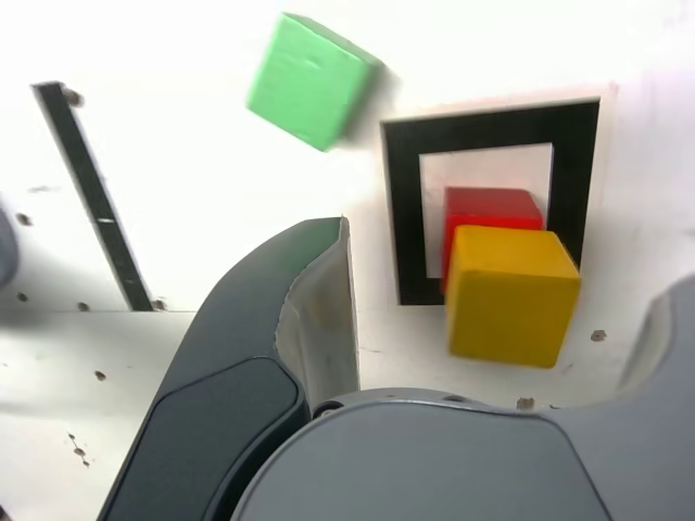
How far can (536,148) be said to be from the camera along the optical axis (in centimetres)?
19.9

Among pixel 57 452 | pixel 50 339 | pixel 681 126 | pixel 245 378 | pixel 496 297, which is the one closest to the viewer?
pixel 245 378

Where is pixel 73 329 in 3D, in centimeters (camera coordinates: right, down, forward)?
(-20.5, 5.2, 31.9)

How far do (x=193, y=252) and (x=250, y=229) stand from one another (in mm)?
44

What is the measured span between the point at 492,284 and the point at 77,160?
9.58 inches

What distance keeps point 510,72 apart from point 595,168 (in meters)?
0.061

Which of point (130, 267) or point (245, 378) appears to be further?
point (130, 267)

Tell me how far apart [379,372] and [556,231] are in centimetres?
13.9

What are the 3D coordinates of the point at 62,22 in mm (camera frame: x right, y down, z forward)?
(-144, -122, 214)

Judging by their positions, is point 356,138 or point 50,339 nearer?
point 356,138

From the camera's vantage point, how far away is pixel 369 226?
0.768 ft

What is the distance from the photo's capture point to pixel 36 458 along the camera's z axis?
1.363 ft

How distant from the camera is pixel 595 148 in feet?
0.638

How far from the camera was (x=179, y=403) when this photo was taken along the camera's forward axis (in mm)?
70

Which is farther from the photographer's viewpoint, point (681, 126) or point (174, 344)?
point (174, 344)

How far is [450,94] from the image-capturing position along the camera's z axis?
0.196 meters

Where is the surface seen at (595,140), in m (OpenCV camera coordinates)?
(0.115, -0.055, 0.193)

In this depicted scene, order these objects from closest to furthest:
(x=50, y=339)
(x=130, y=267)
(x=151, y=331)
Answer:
(x=130, y=267) → (x=151, y=331) → (x=50, y=339)

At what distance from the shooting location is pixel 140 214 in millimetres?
259

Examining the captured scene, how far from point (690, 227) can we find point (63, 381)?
1.455 feet

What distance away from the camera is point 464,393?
27.6cm

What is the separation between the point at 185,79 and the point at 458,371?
0.756 ft

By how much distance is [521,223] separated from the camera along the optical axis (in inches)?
6.97
